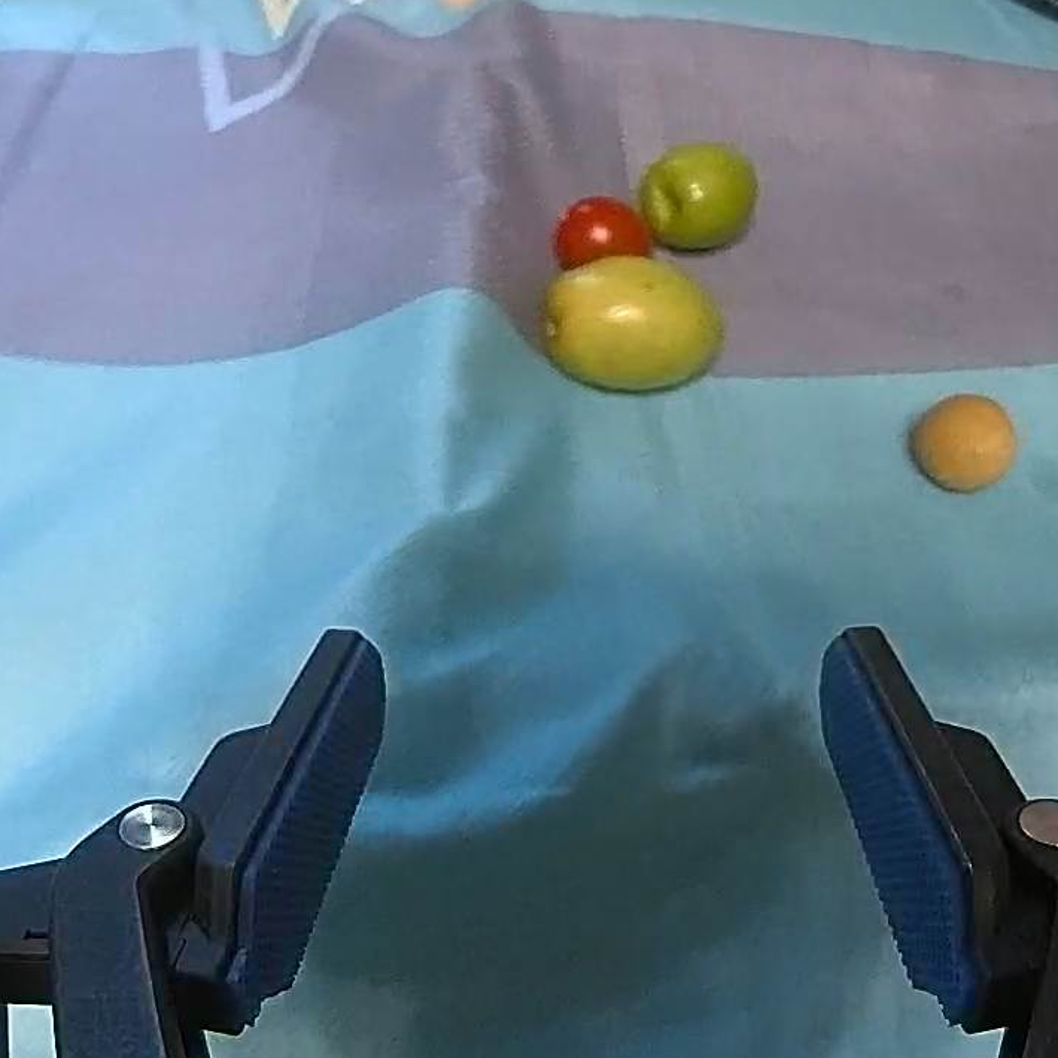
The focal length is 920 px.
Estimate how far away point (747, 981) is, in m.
0.141
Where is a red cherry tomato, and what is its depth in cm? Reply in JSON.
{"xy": [596, 230], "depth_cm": 25.4}
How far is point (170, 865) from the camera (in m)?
0.068
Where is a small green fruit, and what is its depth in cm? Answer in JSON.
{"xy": [629, 324], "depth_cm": 22.5}
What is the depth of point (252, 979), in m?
0.063
